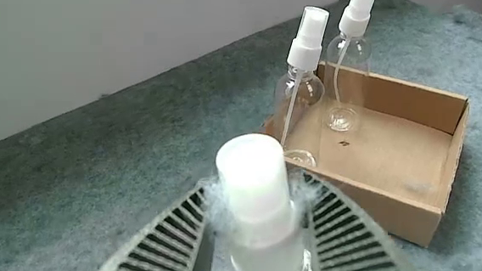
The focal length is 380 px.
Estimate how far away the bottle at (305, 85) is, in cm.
31.5
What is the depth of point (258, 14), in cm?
55.1
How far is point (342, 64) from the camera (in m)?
0.353
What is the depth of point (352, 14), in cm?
32.0
